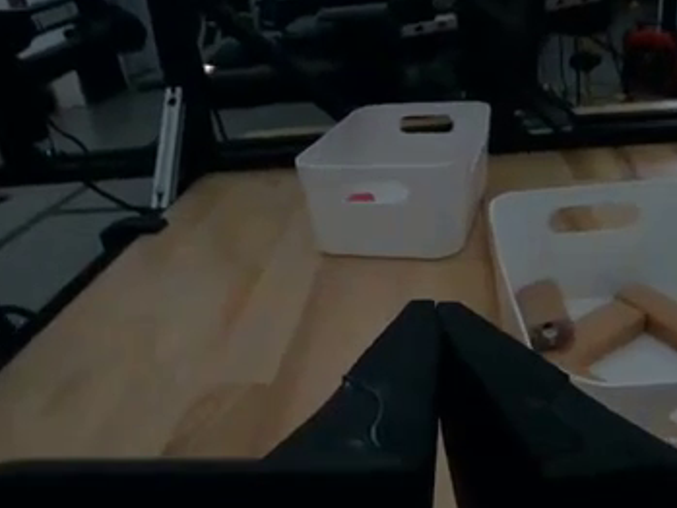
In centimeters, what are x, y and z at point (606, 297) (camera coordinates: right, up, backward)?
(17.5, -2.8, -40.2)

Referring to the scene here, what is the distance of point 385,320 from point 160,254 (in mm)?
243

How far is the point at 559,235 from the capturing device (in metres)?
0.39

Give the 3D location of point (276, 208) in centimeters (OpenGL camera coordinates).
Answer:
(-6.2, 4.7, -64.1)

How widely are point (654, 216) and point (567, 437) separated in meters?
0.36

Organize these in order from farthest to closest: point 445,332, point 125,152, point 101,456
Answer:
point 125,152 > point 101,456 > point 445,332

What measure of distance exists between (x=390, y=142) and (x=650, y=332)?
36.6cm

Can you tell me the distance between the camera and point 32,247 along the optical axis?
24.81 inches

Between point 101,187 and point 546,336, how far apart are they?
596 mm

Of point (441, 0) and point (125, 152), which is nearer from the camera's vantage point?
point (441, 0)

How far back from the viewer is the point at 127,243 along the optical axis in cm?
62.0

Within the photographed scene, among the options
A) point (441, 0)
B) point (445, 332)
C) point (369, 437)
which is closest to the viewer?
point (369, 437)

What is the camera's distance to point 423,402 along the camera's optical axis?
7.0cm

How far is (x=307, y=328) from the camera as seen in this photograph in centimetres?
43.5

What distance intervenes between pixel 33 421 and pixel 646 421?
332 millimetres

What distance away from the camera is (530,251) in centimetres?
39.5

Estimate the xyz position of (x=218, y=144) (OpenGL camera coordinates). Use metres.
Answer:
(-0.151, 0.140, -0.803)

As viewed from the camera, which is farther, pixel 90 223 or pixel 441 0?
pixel 90 223

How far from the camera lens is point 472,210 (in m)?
0.52

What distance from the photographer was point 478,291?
447mm

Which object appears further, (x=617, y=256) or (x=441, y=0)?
(x=441, y=0)

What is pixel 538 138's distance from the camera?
2.281 feet
